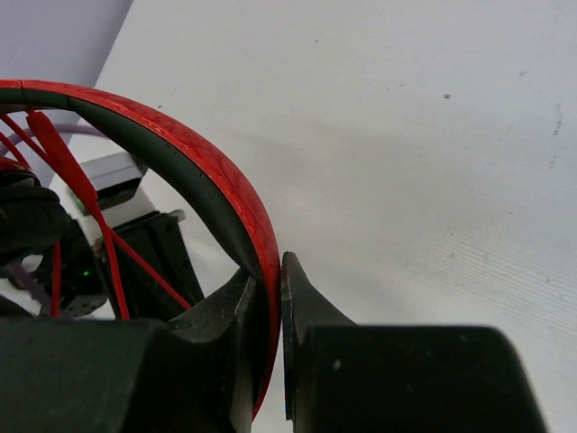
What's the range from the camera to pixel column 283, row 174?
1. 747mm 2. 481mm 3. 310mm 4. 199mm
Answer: 2
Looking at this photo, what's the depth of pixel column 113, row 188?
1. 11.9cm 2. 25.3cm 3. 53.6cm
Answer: 2
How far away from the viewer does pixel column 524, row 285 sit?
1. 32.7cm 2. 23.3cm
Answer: 1
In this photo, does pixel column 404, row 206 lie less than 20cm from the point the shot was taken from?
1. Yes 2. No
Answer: 2
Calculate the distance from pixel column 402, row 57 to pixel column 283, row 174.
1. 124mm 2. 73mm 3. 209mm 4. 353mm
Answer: 3
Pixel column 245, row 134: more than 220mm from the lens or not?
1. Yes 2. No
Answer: 1
